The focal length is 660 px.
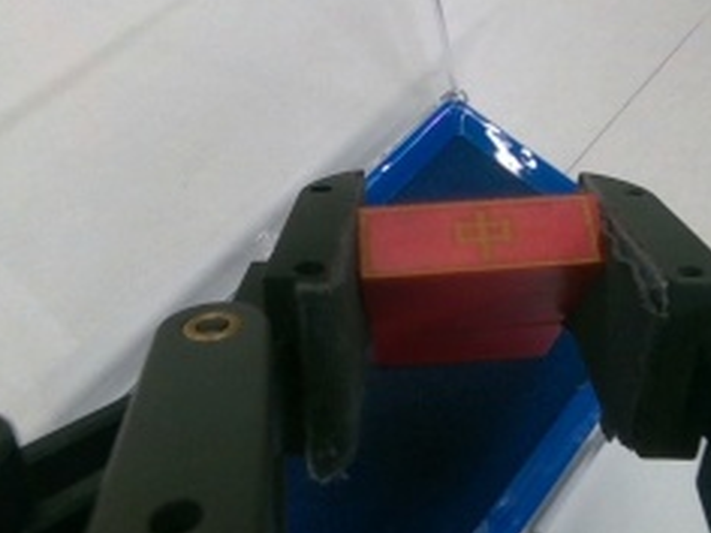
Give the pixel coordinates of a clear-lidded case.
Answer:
[450, 528]

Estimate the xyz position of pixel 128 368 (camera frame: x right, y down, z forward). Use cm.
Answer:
(-5.5, 2.5, 16.7)

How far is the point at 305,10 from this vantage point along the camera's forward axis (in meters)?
0.220

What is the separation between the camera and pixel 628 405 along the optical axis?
8.5 centimetres

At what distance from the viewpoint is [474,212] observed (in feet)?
0.322

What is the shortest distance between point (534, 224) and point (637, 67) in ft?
0.476

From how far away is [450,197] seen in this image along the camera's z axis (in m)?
0.171

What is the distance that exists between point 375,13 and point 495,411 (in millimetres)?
140

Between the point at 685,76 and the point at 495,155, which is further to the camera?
the point at 685,76

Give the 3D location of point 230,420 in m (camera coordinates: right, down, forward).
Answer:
(-0.012, 0.015, 0.064)

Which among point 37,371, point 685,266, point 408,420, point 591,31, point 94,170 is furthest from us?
point 591,31

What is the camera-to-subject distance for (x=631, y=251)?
0.283 feet

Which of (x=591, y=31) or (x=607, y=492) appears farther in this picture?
(x=591, y=31)

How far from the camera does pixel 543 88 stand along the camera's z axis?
206 mm

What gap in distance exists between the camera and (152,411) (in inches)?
2.57

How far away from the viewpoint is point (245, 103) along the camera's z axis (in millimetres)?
203

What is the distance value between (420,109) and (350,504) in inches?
4.74

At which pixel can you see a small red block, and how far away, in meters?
(471, 275), 0.095 meters

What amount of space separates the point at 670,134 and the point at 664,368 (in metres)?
0.145
